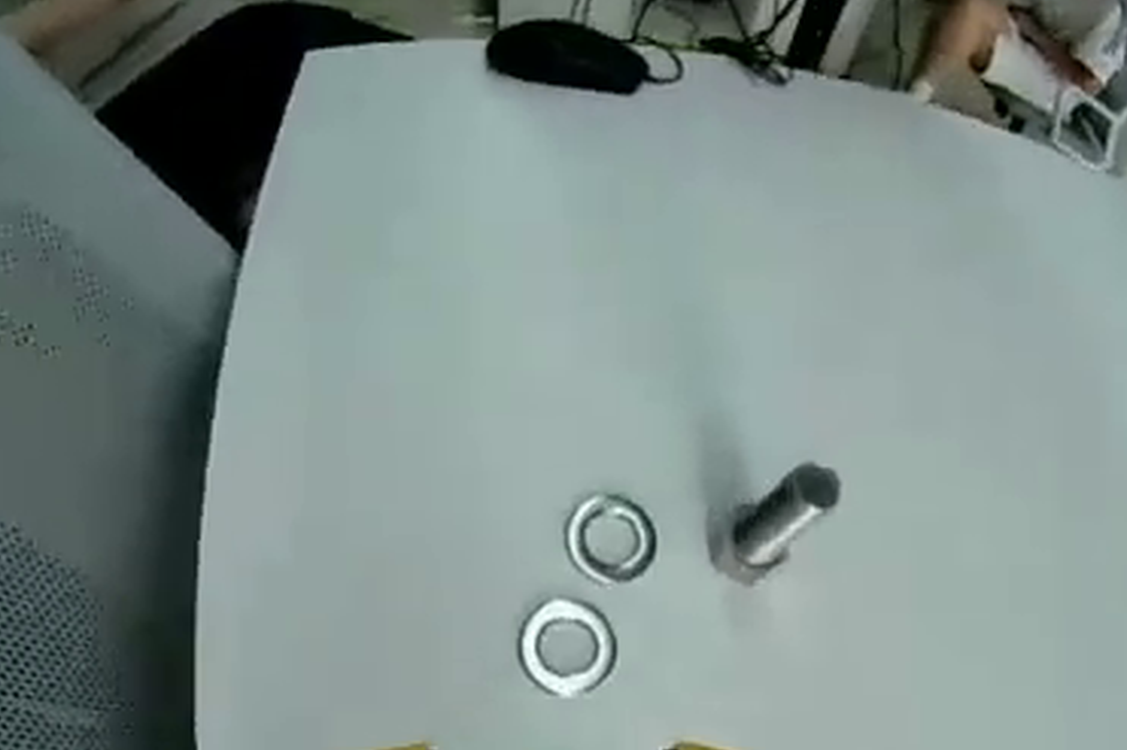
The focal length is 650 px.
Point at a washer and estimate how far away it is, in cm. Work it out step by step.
Position in the image: (557, 611)
Endpoints: (534, 680), (601, 613)
Size in pixels = √((601 - 534)² + (680 - 613)²) = 95 px
True size ≈ 3.6 cm
Depth = focal length · true size / size in pixels = 650 · 3.6 / 95 = 24.6 cm
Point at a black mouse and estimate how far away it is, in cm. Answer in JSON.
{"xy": [545, 50], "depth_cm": 36.8}
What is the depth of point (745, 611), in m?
0.245
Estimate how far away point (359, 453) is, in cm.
26.4
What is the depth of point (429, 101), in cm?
37.1
